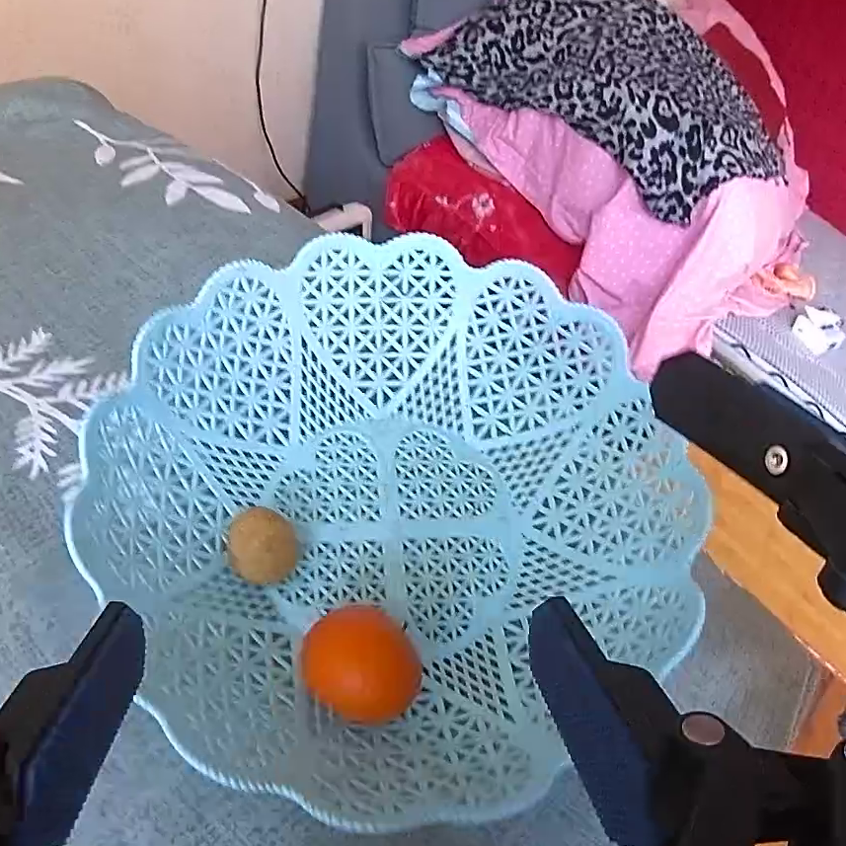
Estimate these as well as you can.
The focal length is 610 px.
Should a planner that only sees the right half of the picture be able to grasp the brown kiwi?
No
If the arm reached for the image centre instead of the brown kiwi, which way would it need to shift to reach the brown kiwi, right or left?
Left
